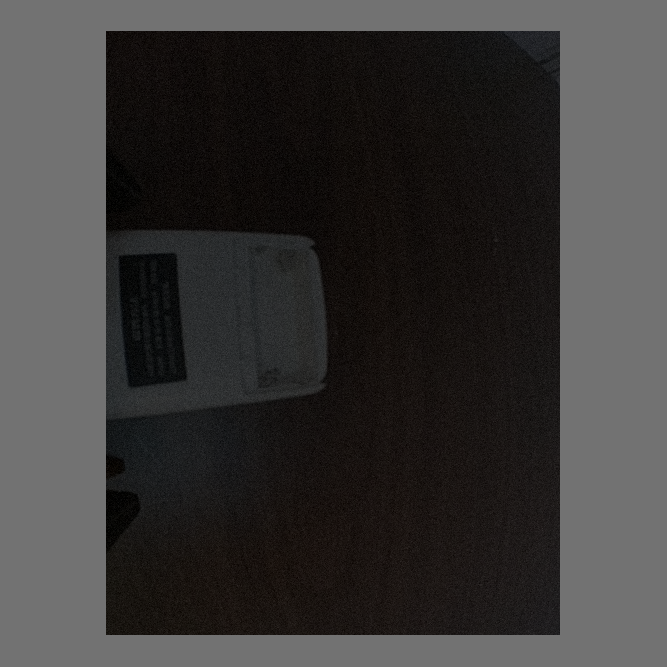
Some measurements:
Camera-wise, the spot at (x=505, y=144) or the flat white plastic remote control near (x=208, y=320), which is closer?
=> the flat white plastic remote control near (x=208, y=320)
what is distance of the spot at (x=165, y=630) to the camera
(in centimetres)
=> ~10.0 centimetres
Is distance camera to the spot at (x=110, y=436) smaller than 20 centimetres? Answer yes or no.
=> yes
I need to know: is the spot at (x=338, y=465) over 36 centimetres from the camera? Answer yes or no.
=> no
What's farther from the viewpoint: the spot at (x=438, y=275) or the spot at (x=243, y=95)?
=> the spot at (x=438, y=275)
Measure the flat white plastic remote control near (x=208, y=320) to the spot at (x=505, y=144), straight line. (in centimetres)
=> ~26.7 centimetres
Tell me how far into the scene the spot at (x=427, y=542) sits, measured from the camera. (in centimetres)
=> ~17.4 centimetres
